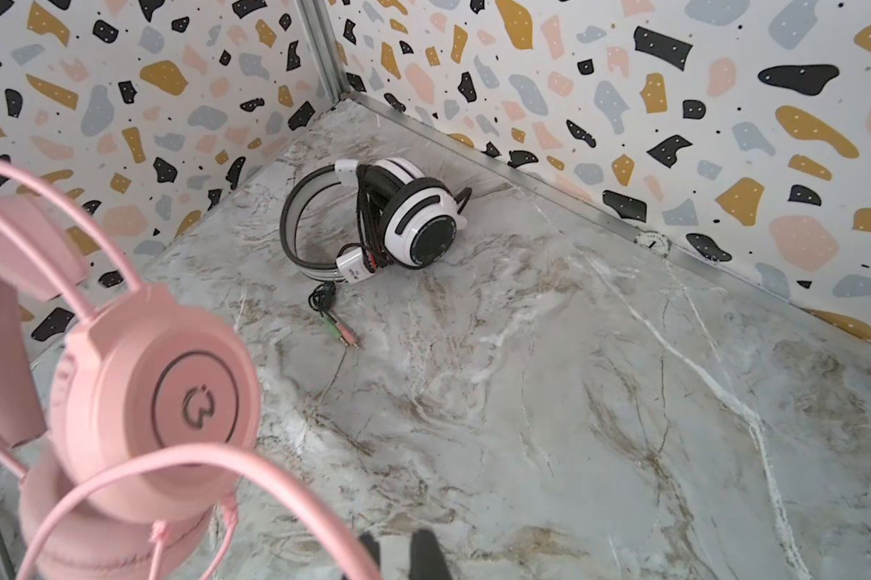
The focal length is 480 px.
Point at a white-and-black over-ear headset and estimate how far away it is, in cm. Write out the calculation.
Pixel: (413, 223)
Edges: (373, 162), (378, 268)
Apparent size = sqrt((378 - 373)**2 + (268 - 162)**2) = 106 px
Physical size ~ 12.3 cm
Depth = focal length * physical size / apparent size = 480 * 12.3 / 106 = 55.7 cm
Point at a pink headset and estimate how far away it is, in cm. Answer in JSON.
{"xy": [160, 392], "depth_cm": 22.0}
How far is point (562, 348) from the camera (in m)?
0.513
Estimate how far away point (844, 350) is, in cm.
46.0
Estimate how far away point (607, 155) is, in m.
0.566
